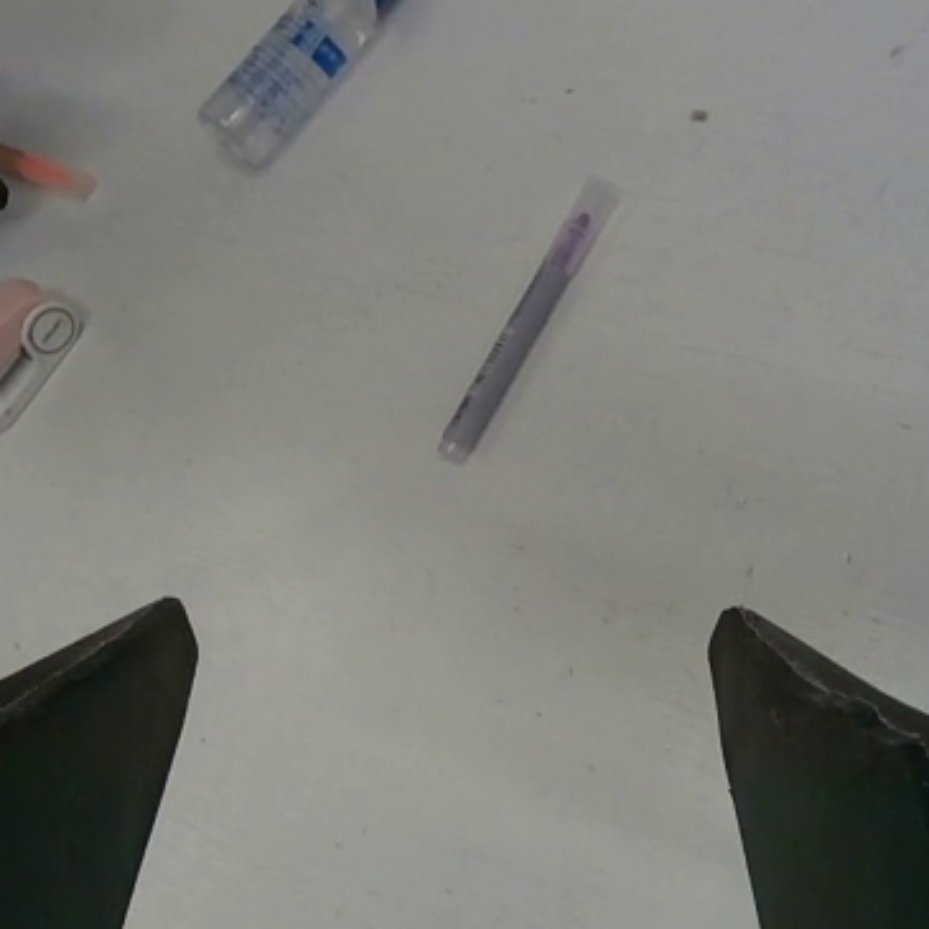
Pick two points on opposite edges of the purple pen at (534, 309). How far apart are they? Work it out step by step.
Actual span ≈ 12.4 cm
Edge pixels: (448, 459), (607, 183)
Span in the image = sqrt((607 - 448)^2 + (459 - 183)^2) = 319 px
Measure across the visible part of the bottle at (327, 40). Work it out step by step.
Actual span ≈ 3.4 cm
Edge pixels: (290, 8), (353, 63)
Span in the image = sqrt((353 - 290)^2 + (63 - 8)^2) = 84 px
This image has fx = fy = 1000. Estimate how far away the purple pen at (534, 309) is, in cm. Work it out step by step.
Depth = focal length * actual span / span in the image = 1000 * 12.4 / 319 = 38.9 cm
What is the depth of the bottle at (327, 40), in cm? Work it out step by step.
Depth = focal length * actual span / span in the image = 1000 * 3.4 / 84 = 40.5 cm
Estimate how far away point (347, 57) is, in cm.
43.6
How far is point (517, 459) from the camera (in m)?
0.36
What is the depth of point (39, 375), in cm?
42.8
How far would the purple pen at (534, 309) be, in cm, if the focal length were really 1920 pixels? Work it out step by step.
Depth = focal length * actual span / span in the image = 1920 * 12.4 / 319 = 74.6 cm
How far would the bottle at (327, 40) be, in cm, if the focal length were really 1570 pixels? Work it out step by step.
Depth = focal length * actual span / span in the image = 1570 * 3.4 / 84 = 63.5 cm
